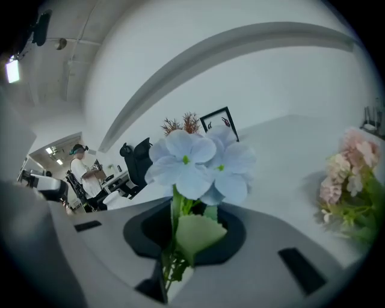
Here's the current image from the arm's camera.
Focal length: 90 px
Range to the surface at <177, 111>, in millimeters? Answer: Its depth is about 797mm.
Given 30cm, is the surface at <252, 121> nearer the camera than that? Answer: No.
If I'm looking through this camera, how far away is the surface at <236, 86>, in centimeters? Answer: About 55.3cm.
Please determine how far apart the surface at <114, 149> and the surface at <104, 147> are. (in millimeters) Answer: They're about 422mm apart.
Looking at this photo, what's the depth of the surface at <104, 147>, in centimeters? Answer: About 162.1cm from the camera.
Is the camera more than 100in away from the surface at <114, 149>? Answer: No.
